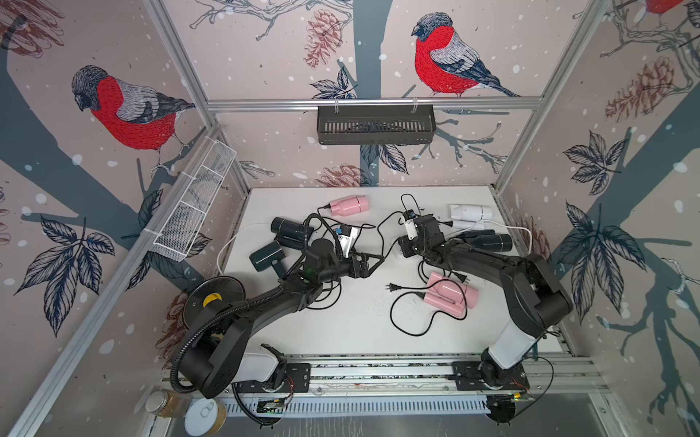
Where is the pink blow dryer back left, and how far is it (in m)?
(346, 206), 1.088 m
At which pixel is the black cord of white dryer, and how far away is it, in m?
(420, 208), 1.158 m
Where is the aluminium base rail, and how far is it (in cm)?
(365, 374), 76.1 cm
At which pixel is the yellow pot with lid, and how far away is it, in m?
(209, 298), 0.755 m
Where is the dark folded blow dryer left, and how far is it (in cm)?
(294, 235), 101.2 cm
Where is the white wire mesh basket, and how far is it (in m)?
(216, 160), 1.051 m
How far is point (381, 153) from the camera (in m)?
1.147
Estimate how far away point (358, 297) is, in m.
0.902
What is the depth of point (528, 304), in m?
0.472
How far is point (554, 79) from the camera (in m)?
0.871
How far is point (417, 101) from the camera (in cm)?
92.4
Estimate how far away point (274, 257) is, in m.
0.944
